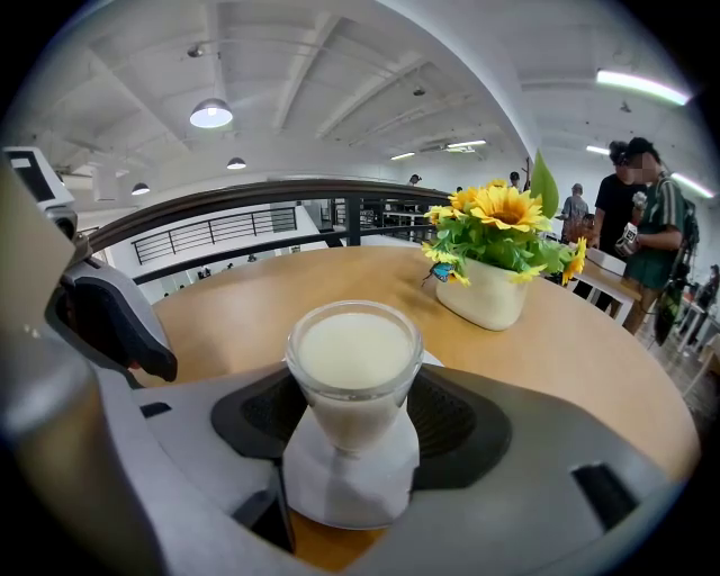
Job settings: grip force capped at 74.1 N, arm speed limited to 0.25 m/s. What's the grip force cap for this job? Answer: The grip force cap is 74.1 N.
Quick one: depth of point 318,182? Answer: The depth is 60.0 cm.
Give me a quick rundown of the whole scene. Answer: A gripper is around a clear glass of pale, milky liquid at a round wooden table, with a white pot of yellow flowers nearby. Behind the table is a dark railing in a big white room with ceiling lights. A few people are standing in the background on the right.
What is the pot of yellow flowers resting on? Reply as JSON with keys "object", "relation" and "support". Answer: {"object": "pot of yellow flowers", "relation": "on", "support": "round wooden table"}
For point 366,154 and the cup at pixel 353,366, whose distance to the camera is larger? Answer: Point 366,154 is further.
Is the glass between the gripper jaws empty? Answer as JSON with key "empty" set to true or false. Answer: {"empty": false}
